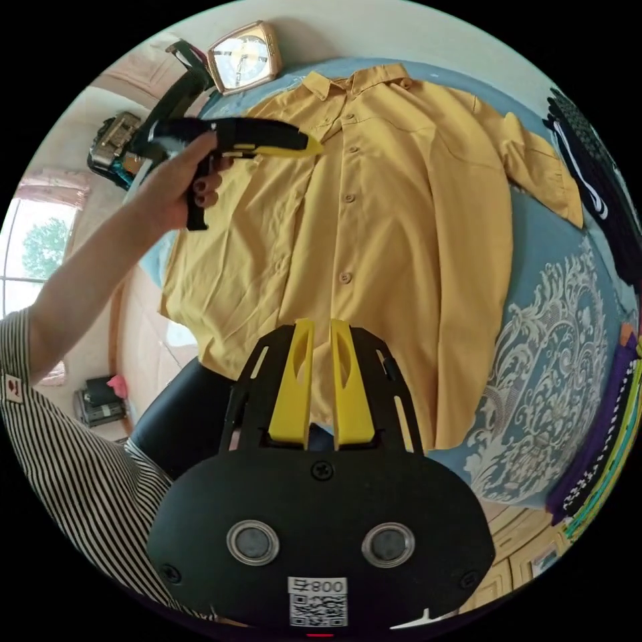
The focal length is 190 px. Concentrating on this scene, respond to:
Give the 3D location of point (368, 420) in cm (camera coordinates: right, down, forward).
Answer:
(1.7, 3.6, 6.4)

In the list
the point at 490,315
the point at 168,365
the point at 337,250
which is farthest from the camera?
the point at 168,365

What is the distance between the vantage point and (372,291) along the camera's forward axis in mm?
190

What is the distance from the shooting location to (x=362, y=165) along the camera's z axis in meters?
0.20

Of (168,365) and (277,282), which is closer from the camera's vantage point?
(277,282)

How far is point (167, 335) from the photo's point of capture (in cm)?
118.2

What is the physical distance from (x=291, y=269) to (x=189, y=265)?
0.770ft

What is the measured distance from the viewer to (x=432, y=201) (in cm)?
17.0

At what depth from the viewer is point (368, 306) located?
0.624 ft

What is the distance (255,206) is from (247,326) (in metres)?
0.20

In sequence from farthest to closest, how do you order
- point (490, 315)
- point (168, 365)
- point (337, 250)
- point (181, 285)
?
1. point (168, 365)
2. point (181, 285)
3. point (337, 250)
4. point (490, 315)

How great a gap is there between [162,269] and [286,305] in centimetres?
38.4

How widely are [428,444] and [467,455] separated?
0.08 m

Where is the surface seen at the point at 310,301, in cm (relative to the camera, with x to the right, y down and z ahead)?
(-1.6, -2.8, 21.9)

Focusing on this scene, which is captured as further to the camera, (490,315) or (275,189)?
(275,189)

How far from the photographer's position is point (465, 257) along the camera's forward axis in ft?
0.51

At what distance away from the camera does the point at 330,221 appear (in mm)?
220

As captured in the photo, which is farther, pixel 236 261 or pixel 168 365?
pixel 168 365

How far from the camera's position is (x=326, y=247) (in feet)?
0.72

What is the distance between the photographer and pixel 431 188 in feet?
0.55

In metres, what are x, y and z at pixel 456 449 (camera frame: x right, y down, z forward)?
(0.157, 0.146, 0.159)

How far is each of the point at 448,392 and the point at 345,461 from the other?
158 mm

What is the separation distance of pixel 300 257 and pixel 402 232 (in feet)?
0.42
